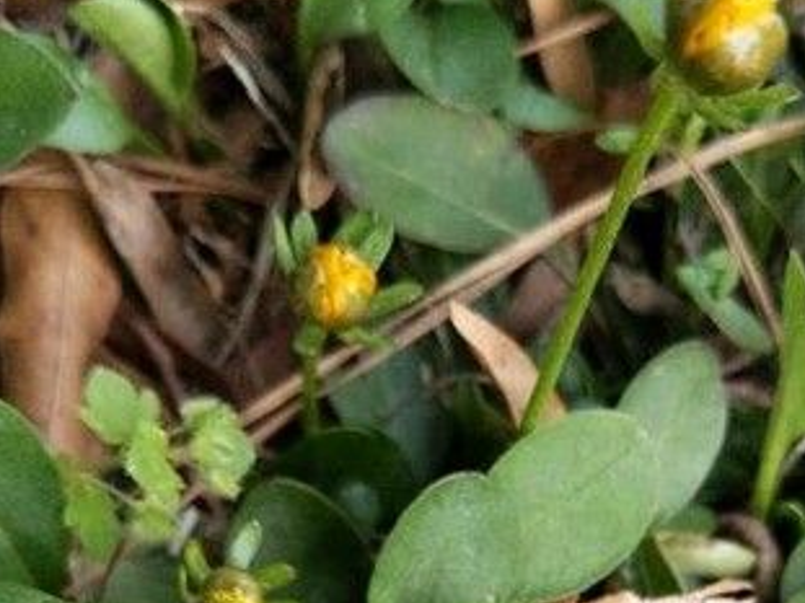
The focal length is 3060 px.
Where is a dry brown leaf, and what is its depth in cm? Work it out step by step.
Position in the image: (53, 309)
Opposite edges: (50, 190), (60, 451)
Span in the image = √((60 - 50)² + (451 - 190)²) = 261 px
Actual span ≈ 3.2 cm
Depth = focal length × actual span / span in the image = 3060 × 3.2 / 261 = 37.5 cm
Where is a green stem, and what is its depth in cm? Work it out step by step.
Position in the image: (601, 247)
Opposite edges: (524, 430), (674, 81)
Span in the image = √((674 - 524)² + (430 - 81)²) = 380 px
Actual span ≈ 4.0 cm
Depth = focal length × actual span / span in the image = 3060 × 4.0 / 380 = 32.2 cm
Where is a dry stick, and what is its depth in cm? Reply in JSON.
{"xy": [506, 265], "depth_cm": 38.5}
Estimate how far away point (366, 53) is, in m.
0.389
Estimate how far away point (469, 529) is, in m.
0.342
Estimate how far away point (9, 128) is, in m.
0.337
